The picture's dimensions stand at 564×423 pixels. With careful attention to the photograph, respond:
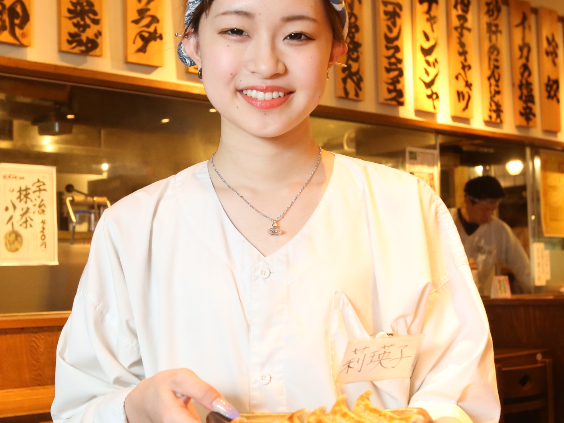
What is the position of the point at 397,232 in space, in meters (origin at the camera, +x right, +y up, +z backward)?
(0.15, -0.03, -1.17)

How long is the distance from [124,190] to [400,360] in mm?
2716

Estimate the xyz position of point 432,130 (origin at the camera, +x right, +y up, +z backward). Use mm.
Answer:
(838, 450, -4933)

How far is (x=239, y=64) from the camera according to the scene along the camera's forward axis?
1.13 meters

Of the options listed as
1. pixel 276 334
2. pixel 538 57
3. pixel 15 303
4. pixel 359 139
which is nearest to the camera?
pixel 276 334

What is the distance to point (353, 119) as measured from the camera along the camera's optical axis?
4479 mm

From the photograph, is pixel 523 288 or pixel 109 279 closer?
pixel 109 279

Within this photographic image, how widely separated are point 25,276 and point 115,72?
2.93 feet

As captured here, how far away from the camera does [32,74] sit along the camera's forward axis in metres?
3.27

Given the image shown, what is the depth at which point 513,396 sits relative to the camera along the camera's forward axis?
3290 millimetres

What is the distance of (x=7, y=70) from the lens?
127 inches

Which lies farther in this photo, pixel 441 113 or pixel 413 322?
pixel 441 113

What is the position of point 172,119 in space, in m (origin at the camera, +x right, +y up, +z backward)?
(-0.49, 0.41, -3.83)

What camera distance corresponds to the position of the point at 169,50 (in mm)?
3679

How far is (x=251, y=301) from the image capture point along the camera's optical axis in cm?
112

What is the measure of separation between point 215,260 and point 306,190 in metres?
0.17

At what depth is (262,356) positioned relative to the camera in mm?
1107

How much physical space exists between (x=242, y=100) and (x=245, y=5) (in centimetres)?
12

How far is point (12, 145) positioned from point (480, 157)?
297 cm

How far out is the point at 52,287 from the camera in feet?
11.1

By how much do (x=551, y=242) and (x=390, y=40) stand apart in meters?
1.88

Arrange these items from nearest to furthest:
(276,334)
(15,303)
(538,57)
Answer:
1. (276,334)
2. (15,303)
3. (538,57)

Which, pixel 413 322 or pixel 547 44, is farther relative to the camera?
pixel 547 44
